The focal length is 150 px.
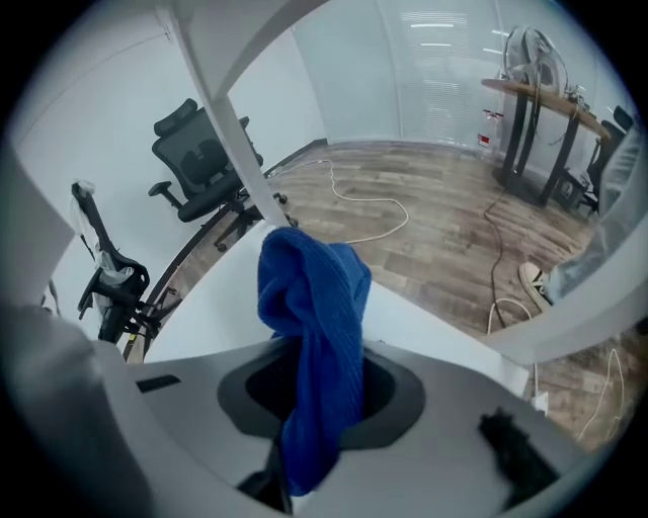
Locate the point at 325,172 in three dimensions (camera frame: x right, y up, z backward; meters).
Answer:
(-0.018, 0.833, -1.366)

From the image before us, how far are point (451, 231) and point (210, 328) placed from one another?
0.93m

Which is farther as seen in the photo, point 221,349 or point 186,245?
point 186,245

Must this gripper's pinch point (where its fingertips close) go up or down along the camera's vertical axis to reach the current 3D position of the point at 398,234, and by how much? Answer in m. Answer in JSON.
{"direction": "up", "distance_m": 0.171}

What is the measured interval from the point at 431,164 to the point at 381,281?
123.1 cm

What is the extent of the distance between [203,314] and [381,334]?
0.23 meters

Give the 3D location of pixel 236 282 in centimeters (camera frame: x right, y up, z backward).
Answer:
(-12.6, -3.4, -19.2)

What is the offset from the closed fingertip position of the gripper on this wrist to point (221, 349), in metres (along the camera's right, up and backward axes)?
(-0.118, -0.055, -0.036)

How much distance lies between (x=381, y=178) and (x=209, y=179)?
128.7 cm

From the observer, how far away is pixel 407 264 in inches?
23.67

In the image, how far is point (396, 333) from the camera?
10.9cm

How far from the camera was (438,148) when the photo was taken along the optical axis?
48.70 inches

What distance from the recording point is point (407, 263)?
0.60m

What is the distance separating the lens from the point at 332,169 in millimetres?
1371

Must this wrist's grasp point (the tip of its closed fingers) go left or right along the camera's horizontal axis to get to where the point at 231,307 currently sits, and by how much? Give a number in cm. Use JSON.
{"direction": "left", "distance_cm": 11.5}

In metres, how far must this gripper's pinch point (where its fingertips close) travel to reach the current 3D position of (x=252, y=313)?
0.09

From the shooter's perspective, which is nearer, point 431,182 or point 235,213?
point 431,182

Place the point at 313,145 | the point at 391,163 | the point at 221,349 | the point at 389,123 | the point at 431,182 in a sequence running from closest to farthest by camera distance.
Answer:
the point at 221,349 < the point at 431,182 < the point at 391,163 < the point at 389,123 < the point at 313,145

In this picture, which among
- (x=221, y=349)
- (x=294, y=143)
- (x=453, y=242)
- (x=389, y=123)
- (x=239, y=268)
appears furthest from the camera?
(x=294, y=143)

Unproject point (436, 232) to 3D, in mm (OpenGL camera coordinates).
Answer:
(537, 128, -651)

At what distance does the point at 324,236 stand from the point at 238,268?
651 mm

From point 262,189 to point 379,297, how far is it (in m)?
0.20

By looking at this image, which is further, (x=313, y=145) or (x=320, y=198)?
(x=313, y=145)

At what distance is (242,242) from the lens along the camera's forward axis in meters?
0.24

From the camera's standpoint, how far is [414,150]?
1.29 m

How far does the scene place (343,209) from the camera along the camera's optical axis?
92.7 cm

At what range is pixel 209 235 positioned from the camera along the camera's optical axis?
1.34m
